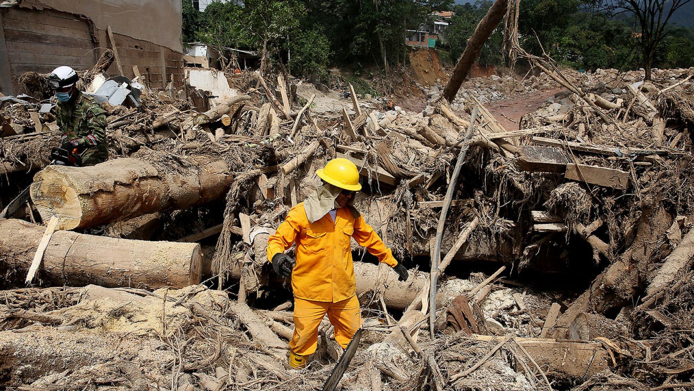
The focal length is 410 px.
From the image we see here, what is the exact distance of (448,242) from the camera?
5793 mm

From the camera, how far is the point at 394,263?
3695mm

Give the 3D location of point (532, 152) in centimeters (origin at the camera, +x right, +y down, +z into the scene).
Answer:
(218, -51, 486)

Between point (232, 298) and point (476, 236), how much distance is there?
332 centimetres

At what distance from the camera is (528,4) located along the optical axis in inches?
1271

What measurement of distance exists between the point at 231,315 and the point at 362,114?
399cm

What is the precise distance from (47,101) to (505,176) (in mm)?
7324

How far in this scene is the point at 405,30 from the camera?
1150 inches

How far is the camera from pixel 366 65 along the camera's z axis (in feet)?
96.3

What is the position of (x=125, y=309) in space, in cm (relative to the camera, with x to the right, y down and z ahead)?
(-173, 89, 324)

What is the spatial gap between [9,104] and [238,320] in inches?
235

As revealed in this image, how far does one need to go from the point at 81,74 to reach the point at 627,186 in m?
8.87

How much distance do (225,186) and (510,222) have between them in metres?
3.85

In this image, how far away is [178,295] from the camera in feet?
11.9

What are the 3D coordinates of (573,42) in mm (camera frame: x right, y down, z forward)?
(16256, -10957, 29781)

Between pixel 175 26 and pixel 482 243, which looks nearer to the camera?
pixel 482 243

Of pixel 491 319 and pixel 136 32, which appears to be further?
pixel 136 32

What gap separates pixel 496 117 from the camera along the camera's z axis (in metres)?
17.0

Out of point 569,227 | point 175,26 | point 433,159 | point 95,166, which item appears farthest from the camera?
point 175,26

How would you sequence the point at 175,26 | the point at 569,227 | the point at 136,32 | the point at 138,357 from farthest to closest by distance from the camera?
the point at 175,26 > the point at 136,32 > the point at 569,227 > the point at 138,357

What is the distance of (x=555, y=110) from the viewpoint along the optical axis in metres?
14.2

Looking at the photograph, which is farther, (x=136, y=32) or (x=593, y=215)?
(x=136, y=32)

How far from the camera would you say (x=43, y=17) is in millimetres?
8250
